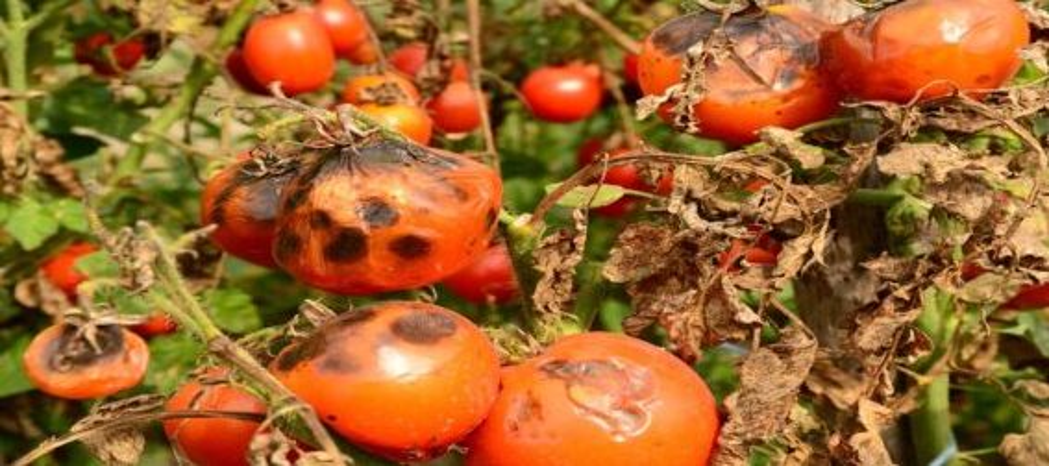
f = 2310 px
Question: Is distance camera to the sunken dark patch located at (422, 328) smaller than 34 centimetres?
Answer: No.

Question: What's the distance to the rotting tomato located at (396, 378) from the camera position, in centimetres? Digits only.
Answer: 68.3

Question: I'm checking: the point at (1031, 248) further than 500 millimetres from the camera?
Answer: Yes.

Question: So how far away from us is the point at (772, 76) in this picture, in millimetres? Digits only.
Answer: 826

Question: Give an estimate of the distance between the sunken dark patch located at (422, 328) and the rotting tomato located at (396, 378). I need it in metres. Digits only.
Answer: 0.021

